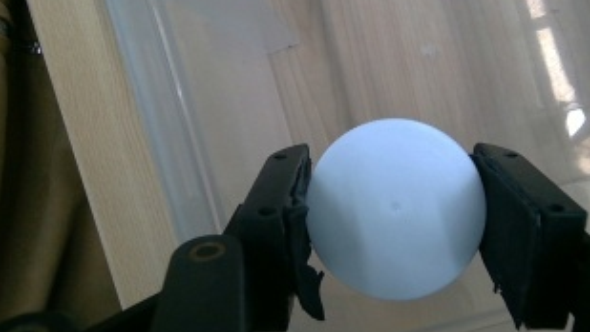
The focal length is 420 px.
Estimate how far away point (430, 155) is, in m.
0.089
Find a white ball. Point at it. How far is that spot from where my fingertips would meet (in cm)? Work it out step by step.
Where the fingertips would meet: pixel (389, 171), depth ~ 11.2 cm
White ball: pixel (394, 195), depth ~ 8.7 cm
Ahead = object depth - fingertip depth = 8.7 - 11.2 = -2.5 cm
Right of the fingertips ~ -0.1 cm
Down from the fingertips ~ 0.4 cm
Total distance = sqrt(ahead**2 + right**2 + down**2) = sqrt((-2.5)**2 + (-0.1)**2 + 0.4**2) = 2.5 cm
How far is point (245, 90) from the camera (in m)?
0.185
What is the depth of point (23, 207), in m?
0.208
